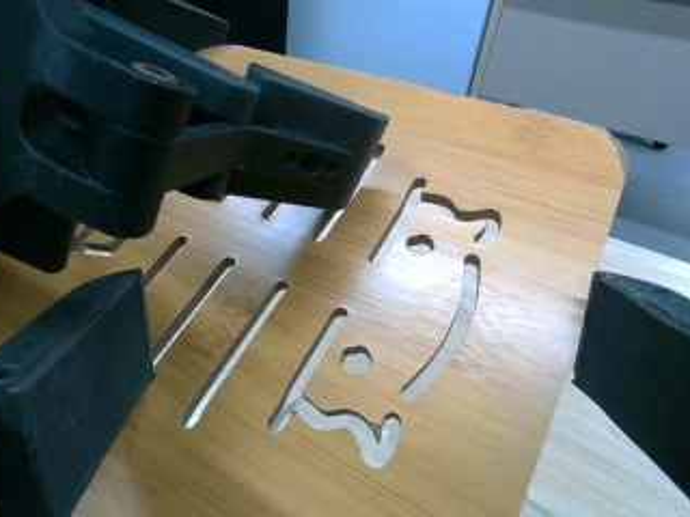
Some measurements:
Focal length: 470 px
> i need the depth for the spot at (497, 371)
8.3 centimeters
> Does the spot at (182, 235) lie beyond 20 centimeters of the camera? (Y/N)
N
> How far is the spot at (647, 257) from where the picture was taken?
47.3 centimeters
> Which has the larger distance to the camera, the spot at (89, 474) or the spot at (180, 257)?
The spot at (180, 257)
